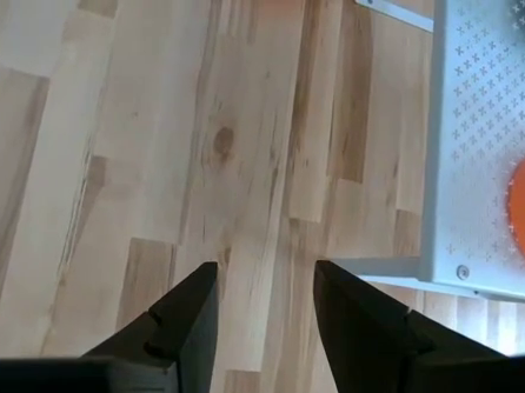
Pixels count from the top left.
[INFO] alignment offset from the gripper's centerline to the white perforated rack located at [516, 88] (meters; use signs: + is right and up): [0.21, 0.04]
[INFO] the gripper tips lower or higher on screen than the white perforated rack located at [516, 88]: lower
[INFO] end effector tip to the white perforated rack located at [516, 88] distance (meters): 0.30
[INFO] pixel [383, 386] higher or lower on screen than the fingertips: lower
